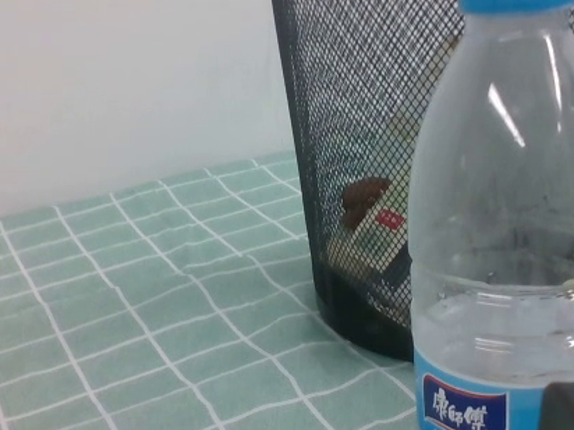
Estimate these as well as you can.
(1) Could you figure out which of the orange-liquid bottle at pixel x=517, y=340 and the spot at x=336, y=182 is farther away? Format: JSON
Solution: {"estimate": "spot at x=336, y=182"}
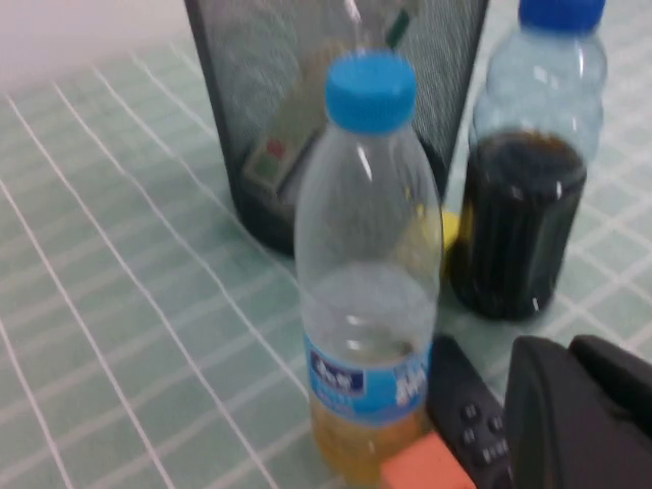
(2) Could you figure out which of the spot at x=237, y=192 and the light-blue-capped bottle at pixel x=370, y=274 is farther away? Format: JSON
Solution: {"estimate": "spot at x=237, y=192"}
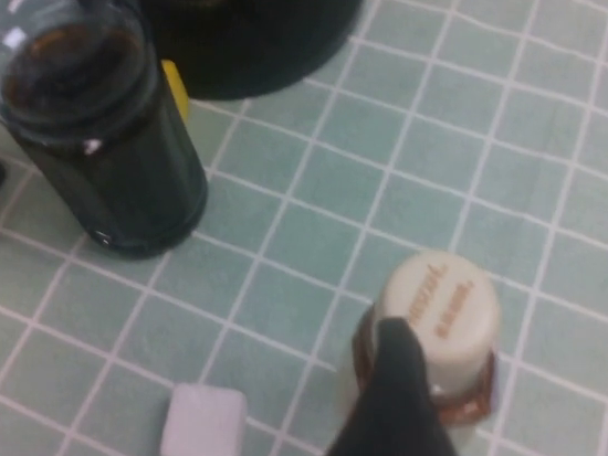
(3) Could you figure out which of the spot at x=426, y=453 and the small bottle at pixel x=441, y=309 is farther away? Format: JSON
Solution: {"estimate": "small bottle at pixel x=441, y=309"}
